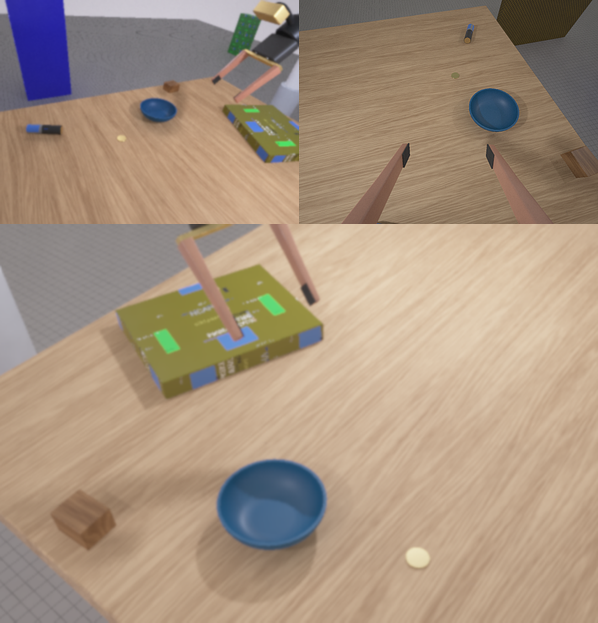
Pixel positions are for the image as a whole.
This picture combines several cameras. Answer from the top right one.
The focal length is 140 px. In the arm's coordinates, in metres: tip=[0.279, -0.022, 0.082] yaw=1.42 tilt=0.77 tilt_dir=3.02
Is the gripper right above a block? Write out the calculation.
Block: pixel (581, 162)
Spot straight below the gripper: (448, 166)
Error right in the image ≈ 0.224 m
Error up in the image ≈ 0.006 m
Image right, in the arm's axes = (cos(yaw), sin(yaw)) = (cos(1.42), sin(1.42)) = (0.150, 0.989)
Image up, in the arm's axes = (-sin(yaw), cos(yaw)) = (-0.989, 0.150)
Move = error right × image right + error up × image up = 0.224 × (0.150, 0.989) + 0.006 × (-0.989, 0.150) = (0.028, 0.222) m
New position = tip + move = (0.279, -0.022) + (0.028, 0.222) = (0.307, 0.200) m
Length of the move = √(0.028² + 0.222²) = 0.224 m
Lined up (within 0.02 m)? 0.224 ≥ 0.02, so no
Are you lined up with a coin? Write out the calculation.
Coin: pixel (455, 75)
Spot straight below the gripper: (448, 166)
Error right in the image ≈ 0.014 m
Error up in the image ≈ 0.221 m
Image right, in the arm's axes = (cos(yaw), sin(yaw)) = (cos(1.42), sin(1.42)) = (0.150, 0.989)
Image up, in the arm's axes = (-sin(yaw), cos(yaw)) = (-0.989, 0.150)
Move = error right × image right + error up × image up = 0.014 × (0.150, 0.989) + 0.221 × (-0.989, 0.150) = (-0.216, 0.047) m
New position = tip + move = (0.279, -0.022) + (-0.216, 0.047) = (0.063, 0.025) m
Length of the move = √((-0.216)² + 0.047²) = 0.221 m
Lined up (within 0.02 m)? 0.221 ≥ 0.02, so no
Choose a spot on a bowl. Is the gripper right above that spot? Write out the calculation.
Bowl: pixel (494, 109)
Spot straight below the gripper: (448, 166)
Error right in the image ≈ 0.099 m
Error up in the image ≈ 0.118 m
Image right, in the arm's axes = (cos(yaw), sin(yaw)) = (cos(1.42), sin(1.42)) = (0.150, 0.989)
Image up, in the arm's axes = (-sin(yaw), cos(yaw)) = (-0.989, 0.150)
Move = error right × image right + error up × image up = 0.099 × (0.150, 0.989) + 0.118 × (-0.989, 0.150) = (-0.102, 0.116) m
New position = tip + move = (0.279, -0.022) + (-0.102, 0.116) = (0.177, 0.094) m
Length of the move = √((-0.102)² + 0.116²) = 0.154 m
Lined up (within 0.02 m)? 0.154 ≥ 0.02, so no
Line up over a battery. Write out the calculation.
Battery: pixel (469, 33)
Spot straight below the gripper: (448, 166)
Error right in the image ≈ 0.056 m
Error up in the image ≈ 0.368 m
Image right, in the arm's axes = (cos(yaw), sin(yaw)) = (cos(1.42), sin(1.42)) = (0.150, 0.989)
Image up, in the arm's axes = (-sin(yaw), cos(yaw)) = (-0.989, 0.150)
Move = error right × image right + error up × image up = 0.056 × (0.150, 0.989) + 0.368 × (-0.989, 0.150) = (-0.356, 0.111) m
New position = tip + move = (0.279, -0.022) + (-0.356, 0.111) = (-0.077, 0.089) m
Length of the move = √((-0.356)² + 0.111²) = 0.373 m
Lined up before moving (within 0.02 m)? 0.373 ≥ 0.02, so no
